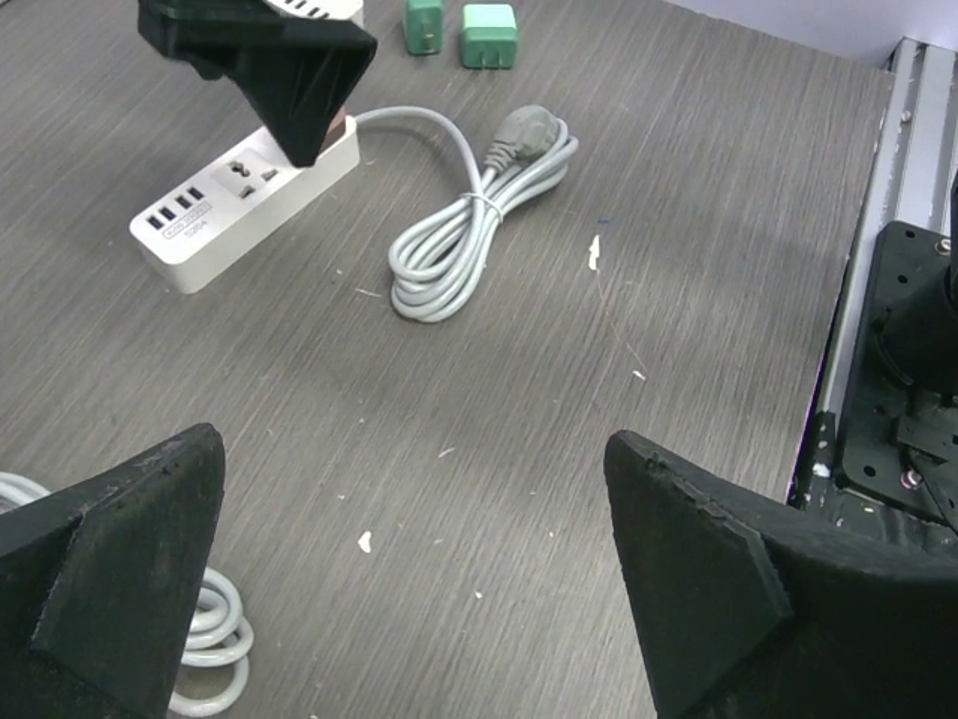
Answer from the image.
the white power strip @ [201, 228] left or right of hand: left
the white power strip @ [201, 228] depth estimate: 39 cm
